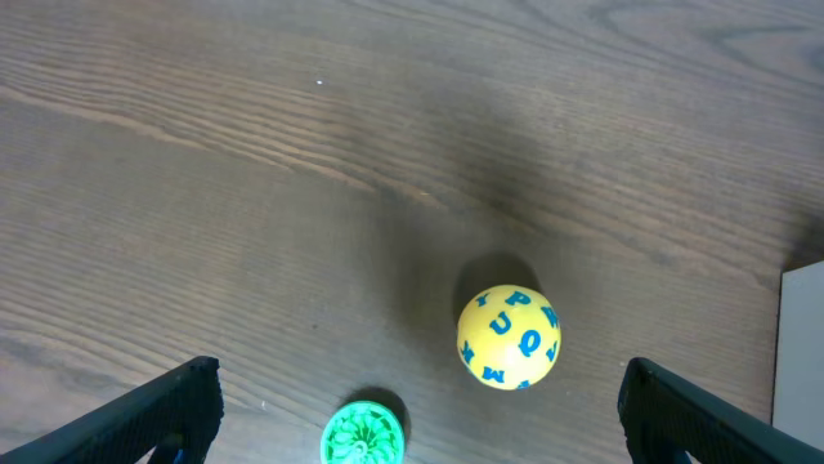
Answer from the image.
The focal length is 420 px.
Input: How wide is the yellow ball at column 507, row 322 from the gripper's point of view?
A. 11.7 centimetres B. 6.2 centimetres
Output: B. 6.2 centimetres
